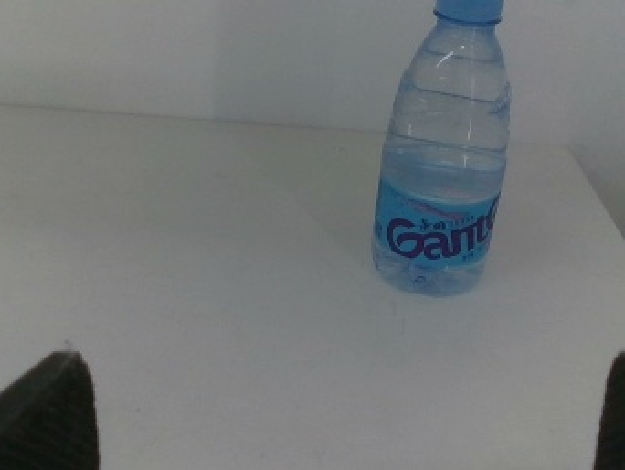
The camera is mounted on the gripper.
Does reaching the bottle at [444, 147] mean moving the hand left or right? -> Right
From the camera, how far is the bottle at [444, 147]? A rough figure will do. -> 41 centimetres
